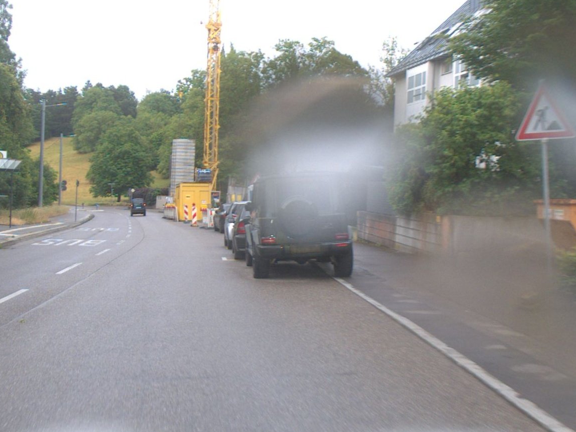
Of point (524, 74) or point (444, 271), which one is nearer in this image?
point (444, 271)

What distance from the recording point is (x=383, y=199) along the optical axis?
26.5 meters

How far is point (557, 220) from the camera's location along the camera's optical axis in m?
18.5

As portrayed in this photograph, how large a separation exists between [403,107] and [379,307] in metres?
35.0

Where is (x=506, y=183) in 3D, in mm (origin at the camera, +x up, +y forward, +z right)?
(755, 20062, 5304)

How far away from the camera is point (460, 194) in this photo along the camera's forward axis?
62.7 feet

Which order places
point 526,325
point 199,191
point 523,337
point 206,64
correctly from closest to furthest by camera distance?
1. point 523,337
2. point 526,325
3. point 199,191
4. point 206,64

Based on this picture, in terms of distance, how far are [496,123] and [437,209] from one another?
3.34m

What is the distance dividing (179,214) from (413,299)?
176 feet

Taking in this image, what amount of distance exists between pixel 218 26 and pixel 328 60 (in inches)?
451

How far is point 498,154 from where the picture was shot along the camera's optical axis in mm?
19606

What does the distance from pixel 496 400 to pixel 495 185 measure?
42.4 ft

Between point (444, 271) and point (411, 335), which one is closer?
point (411, 335)

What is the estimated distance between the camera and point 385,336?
9.39 metres

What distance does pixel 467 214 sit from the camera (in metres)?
18.8

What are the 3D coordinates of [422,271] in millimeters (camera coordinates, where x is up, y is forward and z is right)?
(-1068, 16693, 2729)

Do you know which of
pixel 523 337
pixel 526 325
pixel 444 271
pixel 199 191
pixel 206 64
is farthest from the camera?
pixel 206 64

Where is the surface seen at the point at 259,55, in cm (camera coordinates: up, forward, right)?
(1437, 7559, -268)

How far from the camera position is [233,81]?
75.7 metres

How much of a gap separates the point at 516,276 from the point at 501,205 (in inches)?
141

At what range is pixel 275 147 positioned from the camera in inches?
3134

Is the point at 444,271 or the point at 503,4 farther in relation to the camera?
the point at 503,4

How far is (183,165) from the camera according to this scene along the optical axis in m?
70.5
